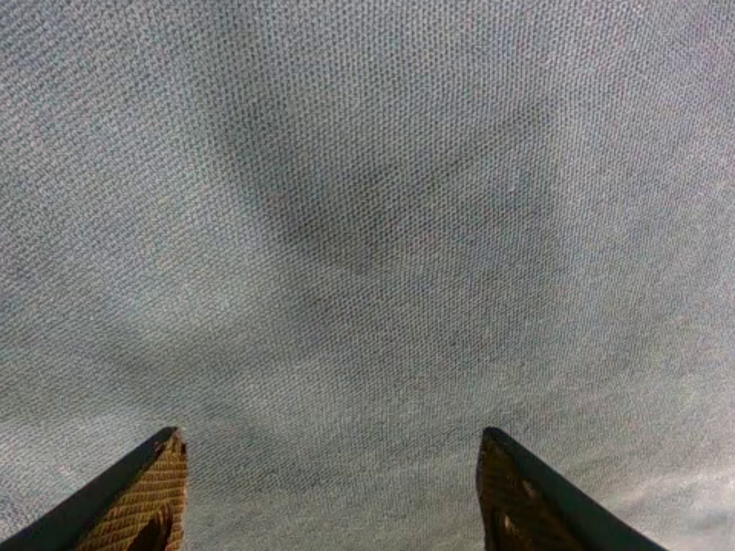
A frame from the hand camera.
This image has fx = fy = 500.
the flat cloth seen at [336, 216] camera range (centimetres)	10.4
the surface at [196, 271]/the surface at [16, 26] closer to camera	surface at [16, 26]
range to the surface at [204, 32] (centimetres)	8.1
depth of the surface at [245, 479] (centimetres)	12.9
the surface at [6, 328] camera depth (centimetres)	9.2
the surface at [16, 403] z-depth (centimetres)	9.9
depth reading for the surface at [227, 71] (centimetres)	8.5
